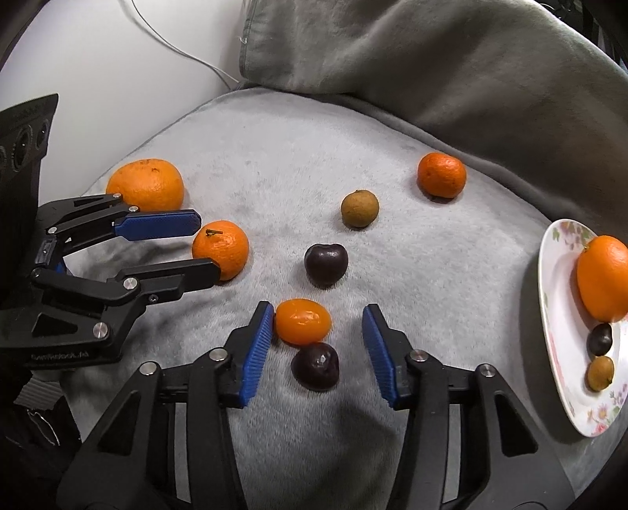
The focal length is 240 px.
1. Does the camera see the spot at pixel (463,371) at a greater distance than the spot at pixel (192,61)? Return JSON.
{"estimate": false}
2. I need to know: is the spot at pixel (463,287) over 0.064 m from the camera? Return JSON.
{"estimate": true}
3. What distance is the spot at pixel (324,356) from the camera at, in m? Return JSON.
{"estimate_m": 0.103}
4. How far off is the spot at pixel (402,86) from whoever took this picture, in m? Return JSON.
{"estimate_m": 0.208}
